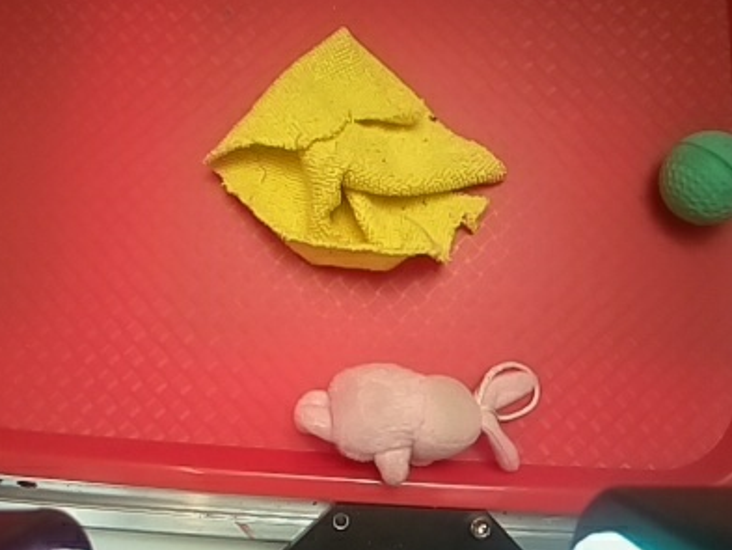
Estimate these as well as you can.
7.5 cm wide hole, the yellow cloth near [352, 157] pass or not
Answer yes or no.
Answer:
No
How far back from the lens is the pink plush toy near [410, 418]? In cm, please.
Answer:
Maybe 25.0 cm.
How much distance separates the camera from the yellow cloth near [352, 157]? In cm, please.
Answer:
It's roughly 28.4 cm from the lens.
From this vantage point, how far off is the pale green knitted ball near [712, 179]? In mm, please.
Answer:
The pale green knitted ball near [712, 179] sits about 259 mm away.
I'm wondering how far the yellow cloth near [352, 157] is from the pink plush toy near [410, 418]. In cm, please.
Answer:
Looks like 12.2 cm.
